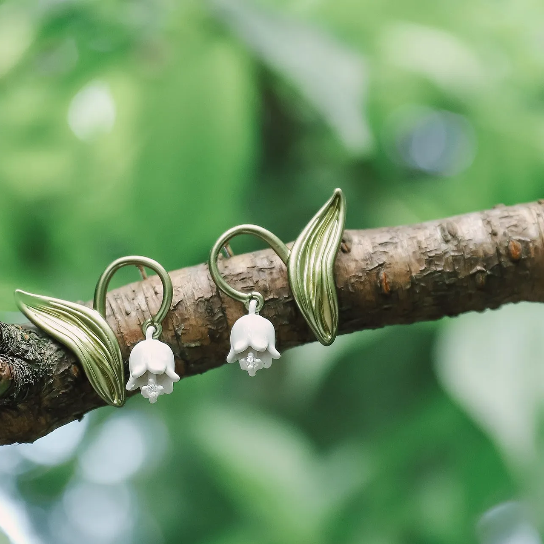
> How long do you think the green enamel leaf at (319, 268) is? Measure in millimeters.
22 mm.
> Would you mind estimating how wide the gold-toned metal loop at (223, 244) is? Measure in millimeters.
11 mm.
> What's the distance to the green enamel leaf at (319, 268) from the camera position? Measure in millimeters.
153 mm.
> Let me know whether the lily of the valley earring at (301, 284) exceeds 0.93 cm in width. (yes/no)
Yes.
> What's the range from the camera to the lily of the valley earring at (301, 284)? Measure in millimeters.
153 mm.
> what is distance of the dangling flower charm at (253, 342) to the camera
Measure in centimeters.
14.7 cm.
